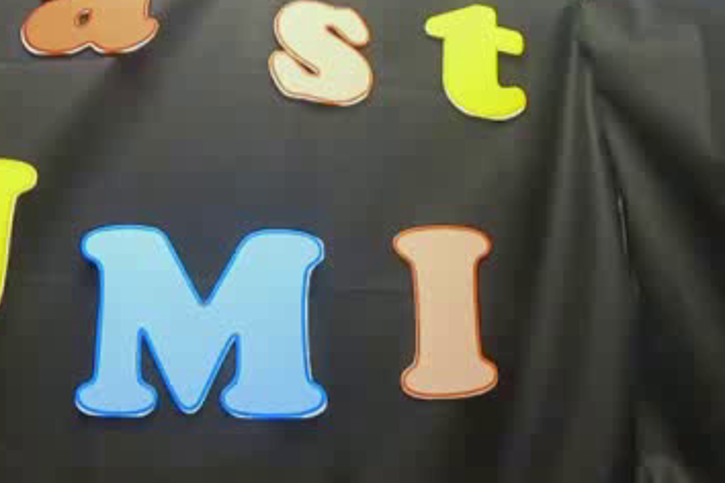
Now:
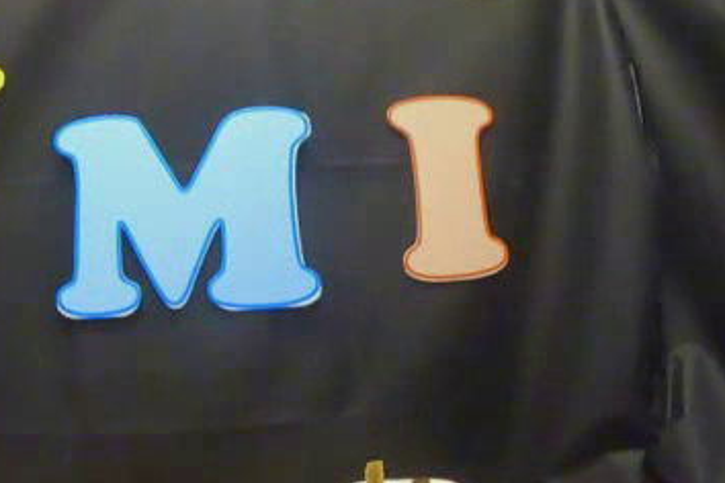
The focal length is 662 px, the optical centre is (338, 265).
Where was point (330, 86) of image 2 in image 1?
[343, 212]
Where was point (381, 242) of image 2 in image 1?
[383, 361]
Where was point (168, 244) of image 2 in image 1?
[186, 353]
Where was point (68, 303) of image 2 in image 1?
[87, 401]
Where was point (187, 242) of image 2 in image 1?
[203, 353]
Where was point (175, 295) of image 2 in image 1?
[189, 401]
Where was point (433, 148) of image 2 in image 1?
[434, 275]
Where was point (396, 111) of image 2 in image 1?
[402, 239]
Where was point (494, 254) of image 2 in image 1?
[485, 375]
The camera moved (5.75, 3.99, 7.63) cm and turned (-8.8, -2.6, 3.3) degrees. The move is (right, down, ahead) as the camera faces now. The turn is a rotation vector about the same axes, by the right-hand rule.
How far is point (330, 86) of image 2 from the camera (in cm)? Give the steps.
Same point in image 1: (343, 212)
Lens distortion: too large to triangulate
Depth ≈ 95.6 cm
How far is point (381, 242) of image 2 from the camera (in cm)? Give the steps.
Same point in image 1: (383, 361)
Lens distortion: too large to triangulate
Depth ≈ 94.2 cm
